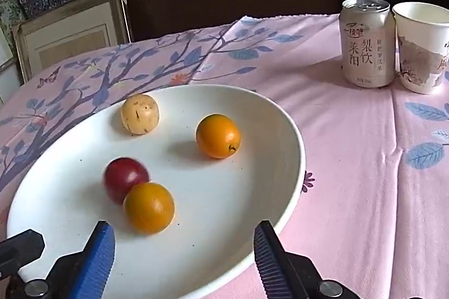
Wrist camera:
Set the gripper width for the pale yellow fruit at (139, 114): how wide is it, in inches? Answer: 1.6 inches
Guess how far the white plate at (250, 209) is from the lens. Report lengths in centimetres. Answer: 22.2 centimetres
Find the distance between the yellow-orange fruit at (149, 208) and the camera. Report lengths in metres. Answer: 0.217 metres
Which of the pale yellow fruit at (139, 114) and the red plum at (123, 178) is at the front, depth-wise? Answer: the red plum
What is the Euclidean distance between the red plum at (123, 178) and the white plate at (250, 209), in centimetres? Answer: 10.1 centimetres
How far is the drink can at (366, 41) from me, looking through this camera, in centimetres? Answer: 27.0 centimetres
